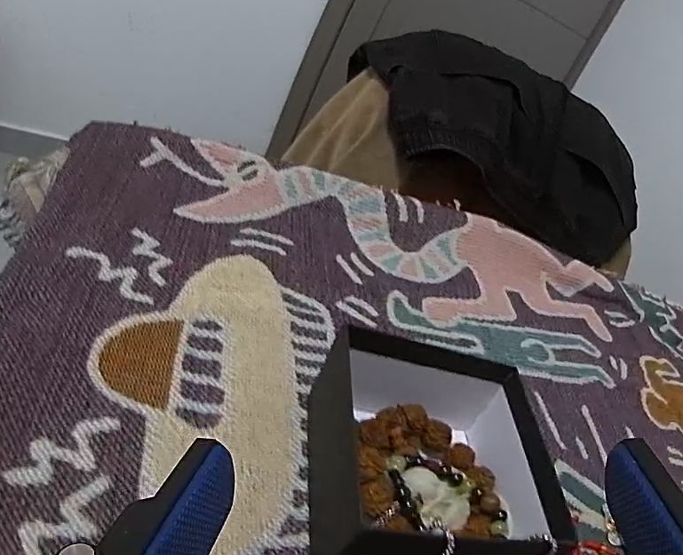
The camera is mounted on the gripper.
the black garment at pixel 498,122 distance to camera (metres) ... 0.696
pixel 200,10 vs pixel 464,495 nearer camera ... pixel 464,495
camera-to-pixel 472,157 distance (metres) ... 0.667
